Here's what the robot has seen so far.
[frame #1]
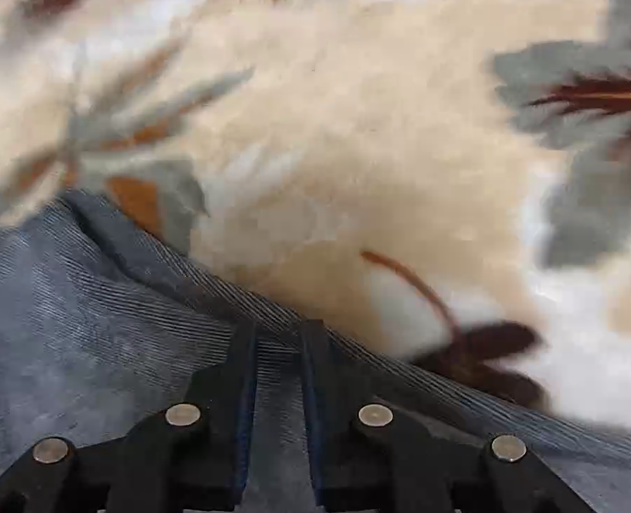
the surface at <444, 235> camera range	134 millimeters
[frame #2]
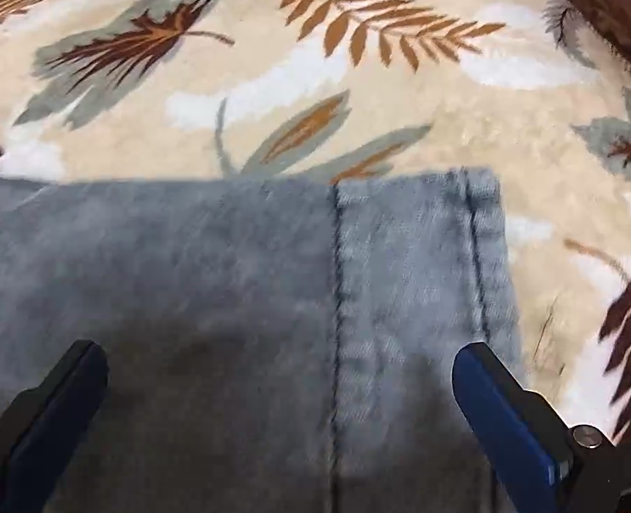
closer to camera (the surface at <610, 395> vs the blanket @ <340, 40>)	the surface at <610, 395>
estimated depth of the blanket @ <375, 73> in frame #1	157 millimeters
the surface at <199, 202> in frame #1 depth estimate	158 millimeters
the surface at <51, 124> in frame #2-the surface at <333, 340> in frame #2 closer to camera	the surface at <333, 340> in frame #2
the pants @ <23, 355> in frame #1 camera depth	141 millimeters
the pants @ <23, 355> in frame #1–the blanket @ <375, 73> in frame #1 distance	180 millimeters
